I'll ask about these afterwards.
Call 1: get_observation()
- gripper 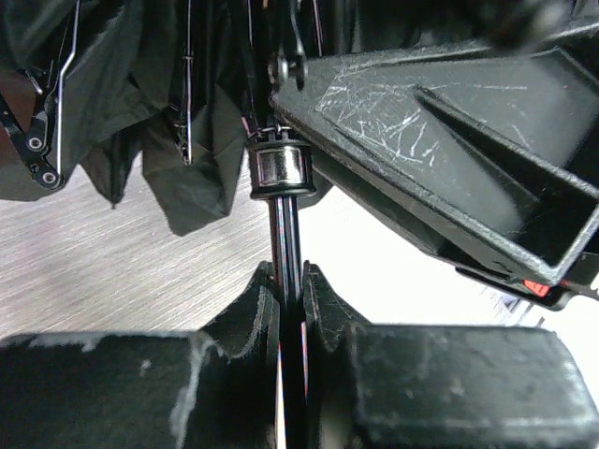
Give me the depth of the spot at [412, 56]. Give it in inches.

3.6

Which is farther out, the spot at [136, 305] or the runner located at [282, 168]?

spot at [136, 305]

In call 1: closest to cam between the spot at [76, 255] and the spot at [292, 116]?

spot at [292, 116]

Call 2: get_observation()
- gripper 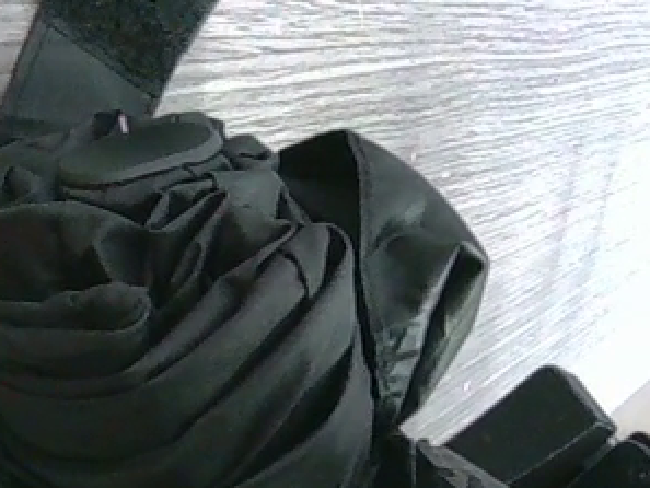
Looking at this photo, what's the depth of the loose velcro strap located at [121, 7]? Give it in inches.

5.8

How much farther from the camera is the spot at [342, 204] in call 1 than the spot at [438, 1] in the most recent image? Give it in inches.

13.0

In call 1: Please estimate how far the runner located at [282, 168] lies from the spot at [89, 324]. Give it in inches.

13.6

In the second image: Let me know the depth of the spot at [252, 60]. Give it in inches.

7.0

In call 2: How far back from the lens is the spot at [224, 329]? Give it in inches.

4.4

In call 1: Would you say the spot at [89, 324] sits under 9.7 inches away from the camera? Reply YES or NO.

NO

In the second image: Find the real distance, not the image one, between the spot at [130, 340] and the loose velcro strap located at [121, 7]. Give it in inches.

2.5

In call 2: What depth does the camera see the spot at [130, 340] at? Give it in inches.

4.3

